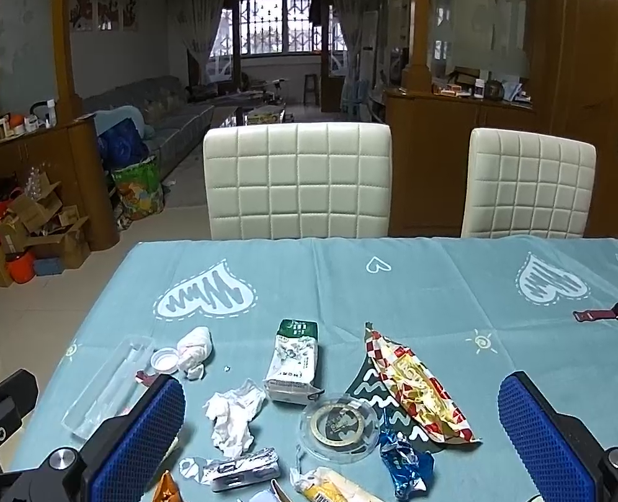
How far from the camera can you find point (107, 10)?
3201mm

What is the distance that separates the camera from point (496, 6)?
178.5 cm

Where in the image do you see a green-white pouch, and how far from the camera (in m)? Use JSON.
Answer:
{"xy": [292, 364], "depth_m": 0.422}

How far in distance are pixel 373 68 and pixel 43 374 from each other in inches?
208.33

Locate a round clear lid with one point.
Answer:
(339, 425)

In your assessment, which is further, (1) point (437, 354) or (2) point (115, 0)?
(2) point (115, 0)

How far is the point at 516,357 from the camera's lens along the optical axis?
45.1 centimetres

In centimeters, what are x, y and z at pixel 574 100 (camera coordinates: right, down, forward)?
(134.4, -81.4, 151.9)

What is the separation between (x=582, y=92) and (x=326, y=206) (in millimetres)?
1632

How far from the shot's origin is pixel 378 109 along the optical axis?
401.1 centimetres

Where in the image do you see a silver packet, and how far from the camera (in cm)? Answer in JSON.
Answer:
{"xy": [238, 470], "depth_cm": 30.8}

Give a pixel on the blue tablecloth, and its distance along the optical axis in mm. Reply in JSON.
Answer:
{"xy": [435, 273], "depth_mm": 629}

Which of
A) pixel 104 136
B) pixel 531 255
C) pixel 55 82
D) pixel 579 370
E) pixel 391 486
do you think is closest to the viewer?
pixel 391 486

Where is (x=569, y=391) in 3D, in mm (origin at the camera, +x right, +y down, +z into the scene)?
(335, 179, 387)

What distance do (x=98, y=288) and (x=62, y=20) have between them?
1610mm

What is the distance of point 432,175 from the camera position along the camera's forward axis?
6.718ft

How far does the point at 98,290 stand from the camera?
6.243 ft

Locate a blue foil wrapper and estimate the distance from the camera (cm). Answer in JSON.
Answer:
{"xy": [406, 465], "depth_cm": 31.4}

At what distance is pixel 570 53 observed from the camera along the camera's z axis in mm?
1466

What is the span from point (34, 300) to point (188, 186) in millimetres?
1671

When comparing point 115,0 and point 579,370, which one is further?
point 115,0

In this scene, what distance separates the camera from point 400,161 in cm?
201.4

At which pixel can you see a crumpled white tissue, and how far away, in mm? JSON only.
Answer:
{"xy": [233, 418], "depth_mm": 366}
